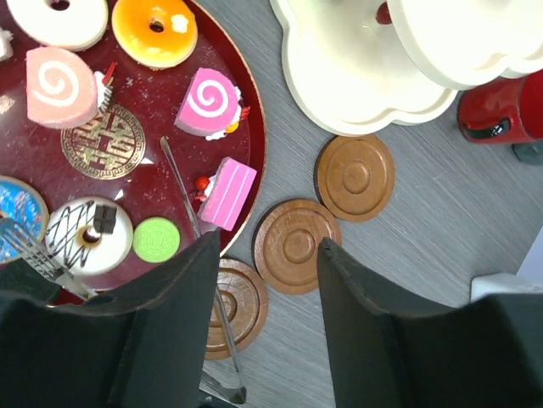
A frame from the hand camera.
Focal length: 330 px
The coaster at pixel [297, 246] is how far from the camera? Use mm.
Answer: 378 millimeters
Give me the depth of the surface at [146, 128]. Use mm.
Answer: 314 millimeters
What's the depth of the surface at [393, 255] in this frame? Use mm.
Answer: 437 millimeters
